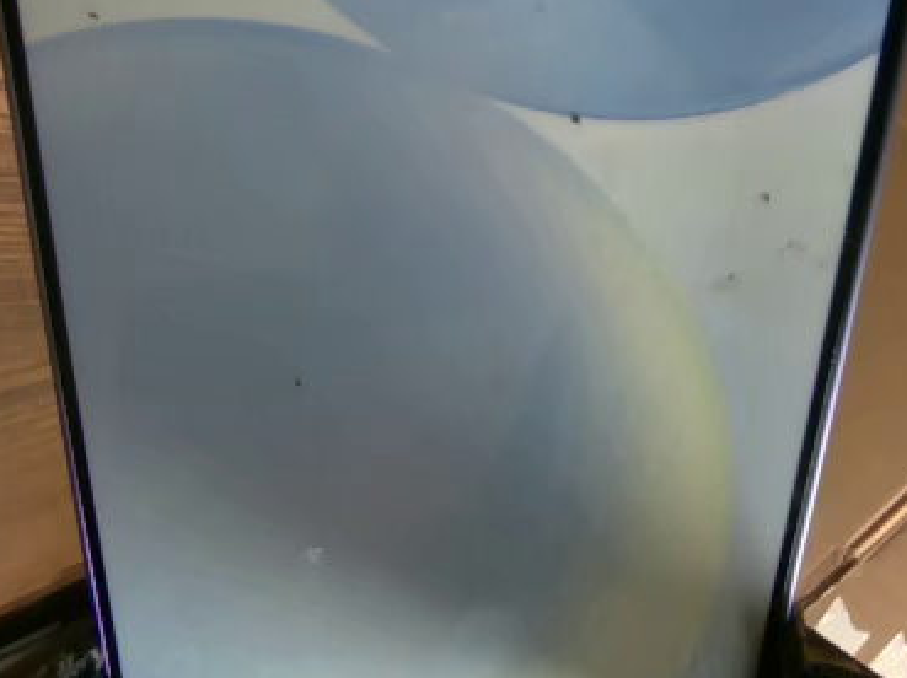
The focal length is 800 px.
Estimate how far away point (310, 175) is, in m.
0.07
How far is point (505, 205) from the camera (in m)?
0.07
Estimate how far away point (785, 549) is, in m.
0.08
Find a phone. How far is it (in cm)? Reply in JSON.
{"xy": [453, 175], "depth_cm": 7.0}
